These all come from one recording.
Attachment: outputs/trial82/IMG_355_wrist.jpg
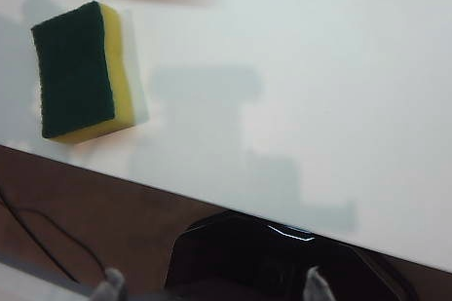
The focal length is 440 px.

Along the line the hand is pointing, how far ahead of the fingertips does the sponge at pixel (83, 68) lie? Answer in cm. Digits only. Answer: 26.2
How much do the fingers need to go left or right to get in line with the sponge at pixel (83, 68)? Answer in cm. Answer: left: 14.1
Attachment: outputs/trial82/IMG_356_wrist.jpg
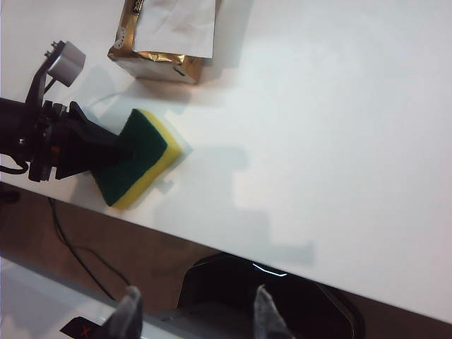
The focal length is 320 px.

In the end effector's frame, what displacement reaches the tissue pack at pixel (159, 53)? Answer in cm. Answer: left: 7.3, up: 0.7, forward: 29.3
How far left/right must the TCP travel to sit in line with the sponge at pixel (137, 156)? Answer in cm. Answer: left: 10.2
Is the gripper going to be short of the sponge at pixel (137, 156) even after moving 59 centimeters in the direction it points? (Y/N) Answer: N
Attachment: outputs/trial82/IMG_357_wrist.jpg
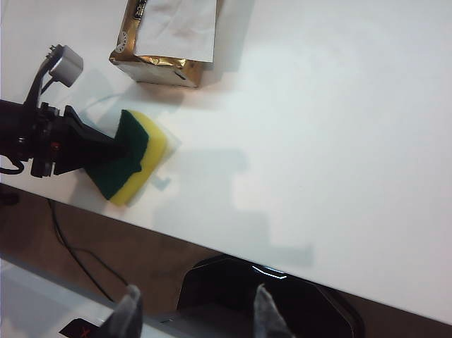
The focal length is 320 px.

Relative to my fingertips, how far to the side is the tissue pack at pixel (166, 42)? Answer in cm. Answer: left: 6.6
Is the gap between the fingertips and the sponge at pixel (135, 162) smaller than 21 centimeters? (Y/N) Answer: N
